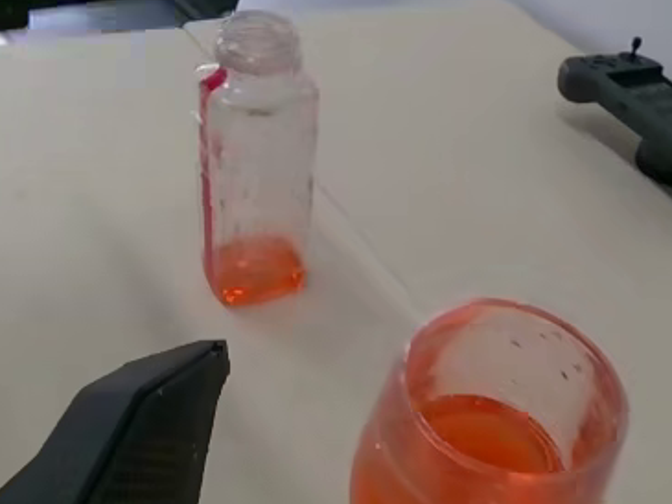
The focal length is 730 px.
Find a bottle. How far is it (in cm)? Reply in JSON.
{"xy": [256, 92], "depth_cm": 32.7}
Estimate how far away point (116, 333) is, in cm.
39.3
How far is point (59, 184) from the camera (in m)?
0.480
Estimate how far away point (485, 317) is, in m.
0.216
